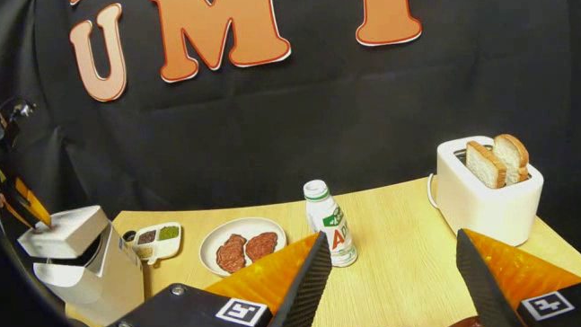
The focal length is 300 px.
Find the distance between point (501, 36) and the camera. about 54.2 cm
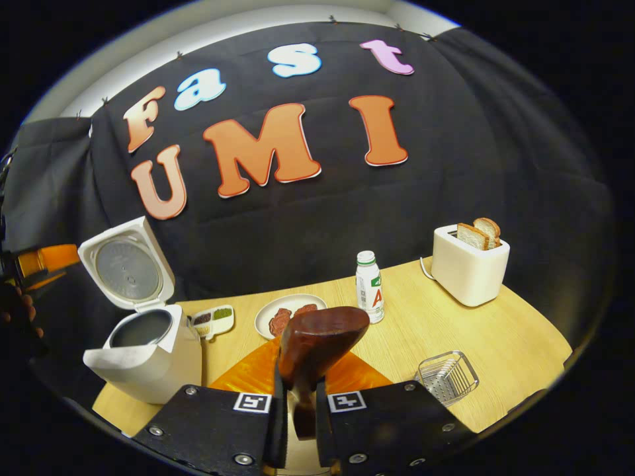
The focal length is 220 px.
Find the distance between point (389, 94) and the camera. about 59.6 cm
